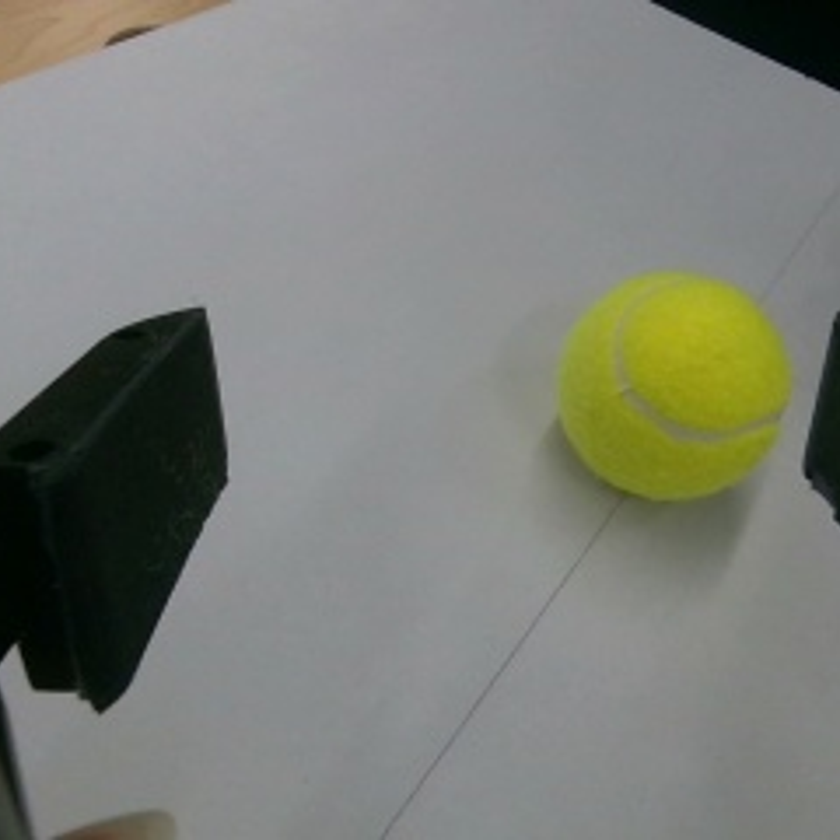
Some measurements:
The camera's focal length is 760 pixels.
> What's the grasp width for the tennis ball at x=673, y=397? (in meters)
I'd estimate 0.061 meters.
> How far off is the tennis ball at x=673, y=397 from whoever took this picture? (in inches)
7.7 inches or so.
